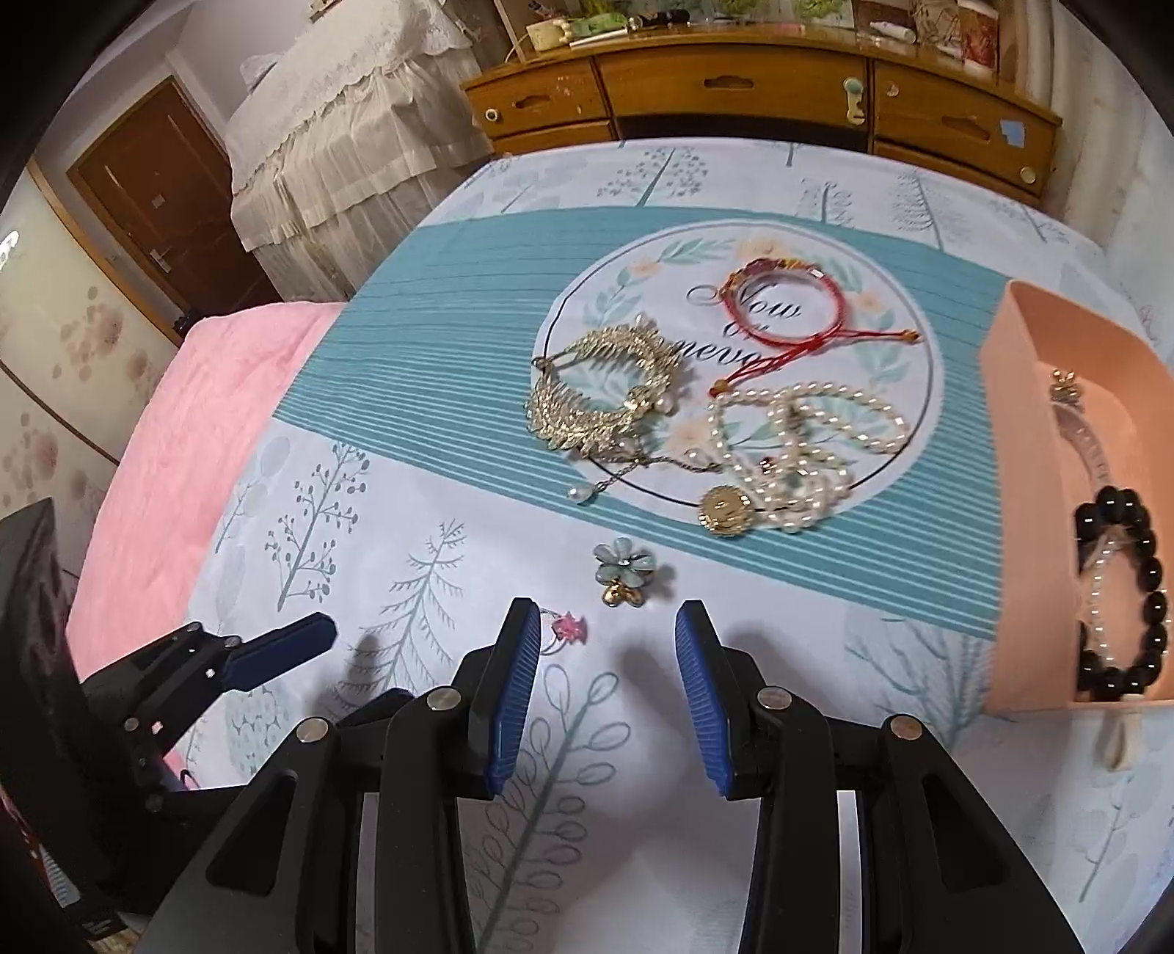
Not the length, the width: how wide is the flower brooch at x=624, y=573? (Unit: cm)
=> 2.2cm
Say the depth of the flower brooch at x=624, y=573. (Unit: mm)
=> 161mm
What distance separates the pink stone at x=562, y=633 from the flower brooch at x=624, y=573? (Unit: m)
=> 0.032m
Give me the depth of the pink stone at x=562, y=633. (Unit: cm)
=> 15.9cm
